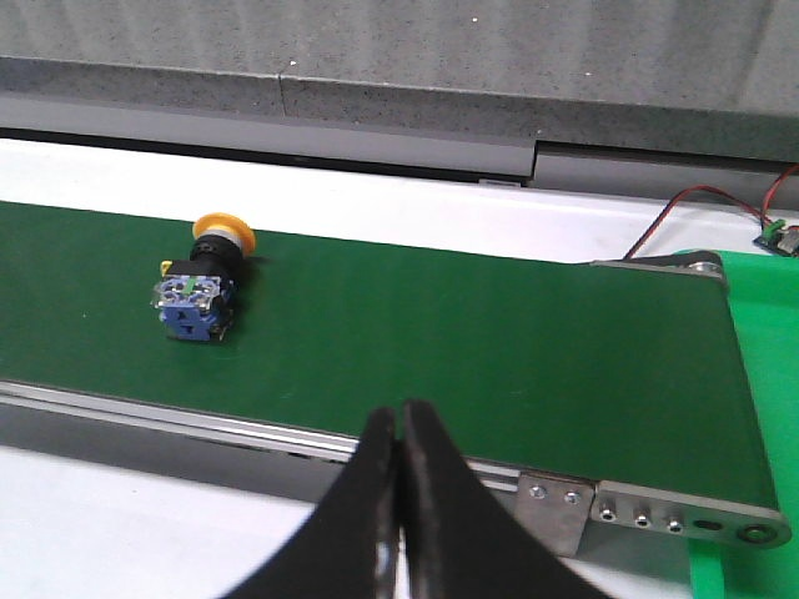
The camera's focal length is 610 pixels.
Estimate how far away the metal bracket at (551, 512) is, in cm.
28.8
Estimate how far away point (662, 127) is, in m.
0.489
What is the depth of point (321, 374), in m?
0.330
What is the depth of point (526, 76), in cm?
52.4
